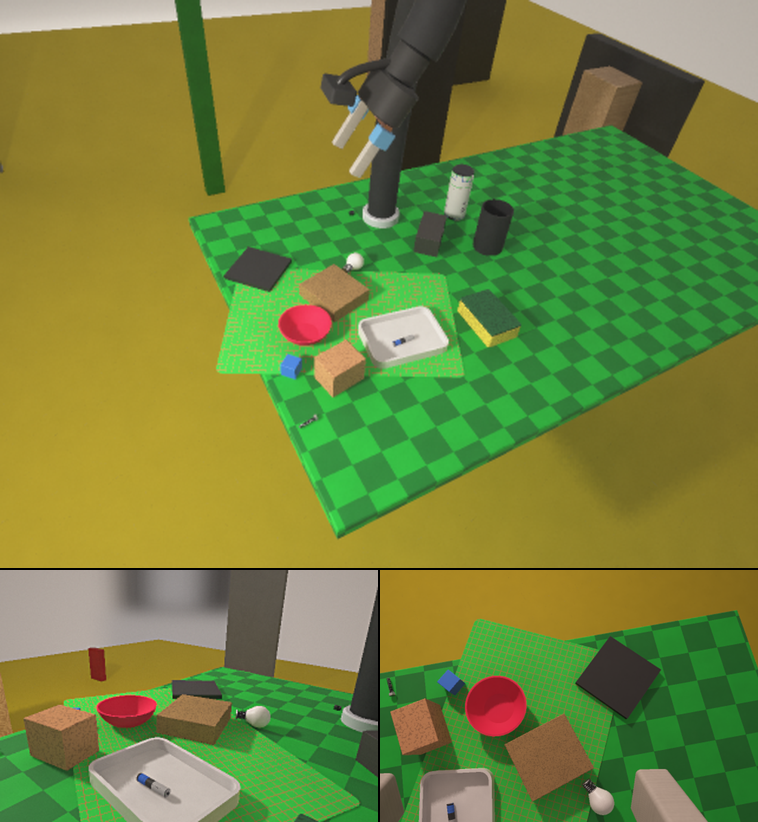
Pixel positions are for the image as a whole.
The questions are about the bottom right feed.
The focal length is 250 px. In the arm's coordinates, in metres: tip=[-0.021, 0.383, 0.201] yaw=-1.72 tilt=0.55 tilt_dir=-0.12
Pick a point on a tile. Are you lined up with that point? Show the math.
Tile: at (618, 677)
Where the gripper would land: (539, 761)
Offset right in the image: about 0.136 m
Offset up in the image: about 0.137 m
Image right, in the arm's axes = (cos(yaw), sin(yaw)) = (cos(-1.72), sin(-1.72)) = (-0.149, -0.989)
Image up, in the arm's axes = (-sin(yaw), cos(yaw)) = (0.989, -0.149)
Move = offset right * image right + offset up * image up = 0.136 * (-0.149, -0.989) + 0.137 * (0.989, -0.149) = (0.115, -0.155) m
New position = tip + move = (-0.021, 0.383) + (0.115, -0.155) = (0.094, 0.228) m
Length of the move = sqrt(0.115^2 + (-0.155)^2) = 0.193 m
Lined up (within 0.02 m)? 0.193 >= 0.02, so no
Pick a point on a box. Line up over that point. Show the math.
Box: at (549, 757)
Where the gripper would land: (539, 761)
Offset right in the image: about 0.014 m
Offset up in the image: about 0.006 m
Image right, in the arm's axes = (cos(yaw), sin(yaw)) = (cos(-1.72), sin(-1.72)) = (-0.149, -0.989)
Image up, in the arm's axes = (-sin(yaw), cos(yaw)) = (0.989, -0.149)
Move = offset right * image right + offset up * image up = 0.014 * (-0.149, -0.989) + 0.006 * (0.989, -0.149) = (0.004, -0.015) m
New position = tip + move = (-0.021, 0.383) + (0.004, -0.015) = (-0.017, 0.368) m
Length of the move = sqrt(0.004^2 + (-0.015)^2) = 0.016 m
Lined up before the move (within 0.02 m)? 0.016 < 0.02, so yes
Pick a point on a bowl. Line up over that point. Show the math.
Bowl: at (495, 706)
Where the gripper would land: (539, 761)
Offset right in the image: about -0.075 m
Offset up in the image: about 0.092 m
Image right, in the arm's axes = (cos(yaw), sin(yaw)) = (cos(-1.72), sin(-1.72)) = (-0.149, -0.989)
Image up, in the arm's axes = (-sin(yaw), cos(yaw)) = (0.989, -0.149)
Move = offset right * image right + offset up * image up = -0.075 * (-0.149, -0.989) + 0.092 * (0.989, -0.149) = (0.102, 0.060) m
New position = tip + move = (-0.021, 0.383) + (0.102, 0.060) = (0.081, 0.443) m
Length of the move = sqrt(0.102^2 + 0.060^2) = 0.118 m
Lined up before the move (within 0.02 m)? 0.118 >= 0.02, so no
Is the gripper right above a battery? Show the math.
Battery: at (451, 818)
Where the gripper would land: (539, 761)
Offset right in the image: about -0.138 m
Offset up in the image: about -0.084 m
Image right, in the arm's axes = (cos(yaw), sin(yaw)) = (cos(-1.72), sin(-1.72)) = (-0.149, -0.989)
Image up, in the arm's axes = (-sin(yaw), cos(yaw)) = (0.989, -0.149)
Move = offset right * image right + offset up * image up = -0.138 * (-0.149, -0.989) + (-0.084) * (0.989, -0.149) = (-0.063, 0.149) m
New position = tip + move = (-0.021, 0.383) + (-0.063, 0.149) = (-0.084, 0.532) m
Length of the move = sqrt((-0.063)^2 + 0.149^2) = 0.162 m
Lined up (within 0.02 m)? 0.162 >= 0.02, so no
